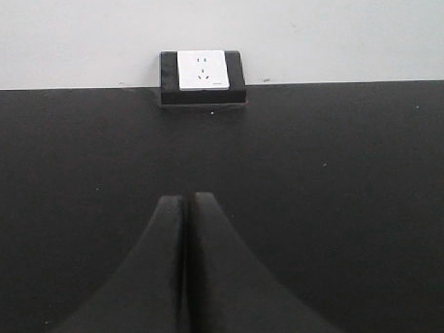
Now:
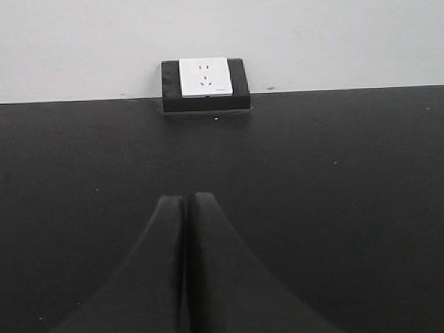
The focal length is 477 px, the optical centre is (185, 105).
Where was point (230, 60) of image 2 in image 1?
[227, 53]
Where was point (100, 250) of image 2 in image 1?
[101, 251]
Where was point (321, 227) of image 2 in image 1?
[309, 232]
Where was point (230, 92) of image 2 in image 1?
[226, 86]
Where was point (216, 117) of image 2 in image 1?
[212, 111]
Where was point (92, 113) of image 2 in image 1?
[92, 103]
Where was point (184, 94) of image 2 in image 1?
[182, 87]
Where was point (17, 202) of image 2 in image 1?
[21, 199]
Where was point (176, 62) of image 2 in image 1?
[175, 54]
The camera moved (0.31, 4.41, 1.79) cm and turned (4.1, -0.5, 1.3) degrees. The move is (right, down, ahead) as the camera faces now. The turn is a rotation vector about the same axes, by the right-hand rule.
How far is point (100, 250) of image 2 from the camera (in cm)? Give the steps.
Same point in image 1: (101, 251)
Lens distortion: small
Without the rotation = (101, 251) rotated by (-4.1, 0.5, -1.3) degrees = (107, 291)
Disparity in y = 291 − 250 = 41 px
Pixels from centre = 291 − 105 = 186 px
Depth = (focal length × move down − pixels from centre × move ahead) ÷ disparity = (477 × 4.41 − 186 × 1.79) ÷ 41 = (2103.57 − 332.94) ÷ 41 = 1770.63 ÷ 41 = 43.2 cm
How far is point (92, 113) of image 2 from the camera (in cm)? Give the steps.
Same point in image 1: (92, 103)
Lens distortion: small
Without the rotation = (92, 103) rotated by (-4.1, 0.5, -1.3) degrees = (96, 139)
Disparity in y = 139 − 113 = 26 px
Pixels from centre = 139 − 105 = 34 px
Depth = (focal length × move down − pixels from centre × move ahead) ÷ disparity = (477 × 4.41 − 34 × 1.79) ÷ 26 = (2103.57 − 60.86) ÷ 26 = 2042.71 ÷ 26 = 78.6 cm
